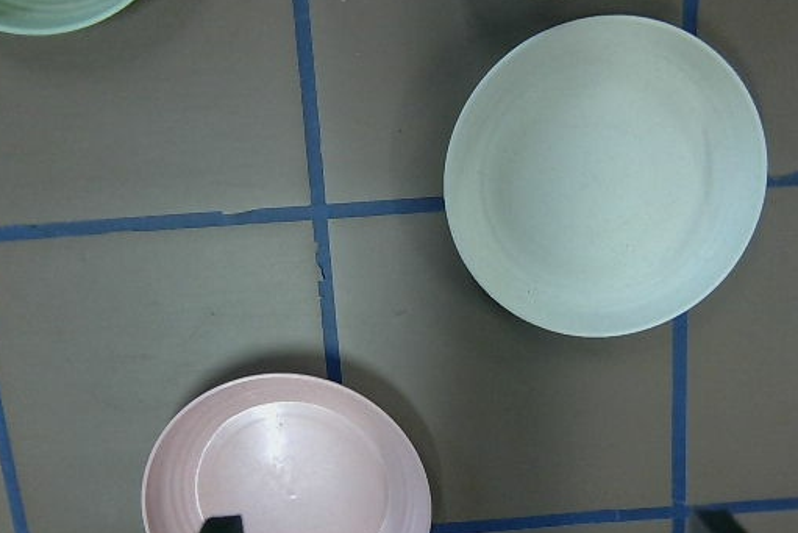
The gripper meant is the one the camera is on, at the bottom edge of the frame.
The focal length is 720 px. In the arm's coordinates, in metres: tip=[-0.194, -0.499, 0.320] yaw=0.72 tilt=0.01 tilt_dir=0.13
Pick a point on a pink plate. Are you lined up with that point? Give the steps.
Pink plate: pixel (288, 452)
Where the gripper would land: (422, 294)
Gap right in the image ≈ -0.096 m
Gap up in the image ≈ -0.110 m
Image right, in the arm's axes = (cos(yaw), sin(yaw)) = (cos(0.72), sin(0.72)) = (0.752, 0.659)
Image up, in the arm's axes = (-sin(yaw), cos(yaw)) = (-0.659, 0.752)
Move = gap right · image right + gap up · image up = -0.096 · (0.752, 0.659) + (-0.110) · (-0.659, 0.752) = (0.000, -0.146) m
Target = tip + move = (-0.194, -0.499) + (0.000, -0.146) = (-0.194, -0.645) m
Distance to move = √(0.000² + (-0.146)²) = 0.146 m
Lined up (within 0.02 m)? 0.146 ≥ 0.02, so no
